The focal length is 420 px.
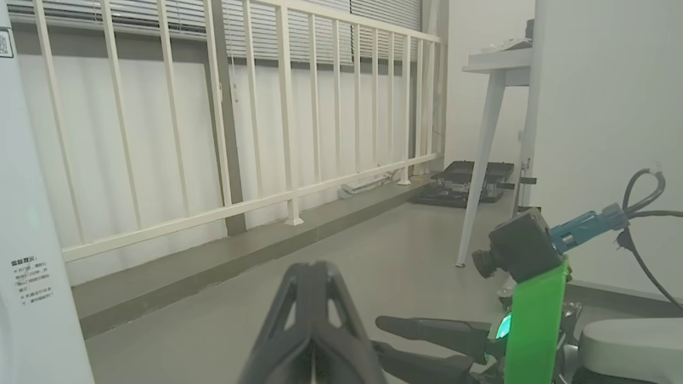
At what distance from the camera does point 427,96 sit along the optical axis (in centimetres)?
256.4

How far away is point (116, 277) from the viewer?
1.353m

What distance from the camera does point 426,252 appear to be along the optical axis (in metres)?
1.747

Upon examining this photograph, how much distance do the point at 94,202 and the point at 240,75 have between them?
2.232ft

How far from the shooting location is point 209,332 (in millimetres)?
1190

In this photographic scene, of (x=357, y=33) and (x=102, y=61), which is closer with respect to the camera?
(x=102, y=61)

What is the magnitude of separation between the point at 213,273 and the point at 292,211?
0.488 meters

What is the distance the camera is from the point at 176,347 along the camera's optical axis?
3.707ft

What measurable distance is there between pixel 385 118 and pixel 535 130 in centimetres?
117.2

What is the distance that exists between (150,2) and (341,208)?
1228 millimetres

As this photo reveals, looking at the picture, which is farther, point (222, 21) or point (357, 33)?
point (357, 33)

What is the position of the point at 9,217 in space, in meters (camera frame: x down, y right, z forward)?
(0.022, -0.283, 0.341)

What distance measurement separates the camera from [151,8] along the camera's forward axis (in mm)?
1222

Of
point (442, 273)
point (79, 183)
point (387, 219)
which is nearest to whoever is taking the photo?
point (79, 183)

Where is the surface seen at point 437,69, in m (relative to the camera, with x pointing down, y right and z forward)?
(-0.751, 0.581, 2.619)

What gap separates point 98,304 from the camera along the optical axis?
1.185 meters

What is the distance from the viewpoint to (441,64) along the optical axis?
2650mm
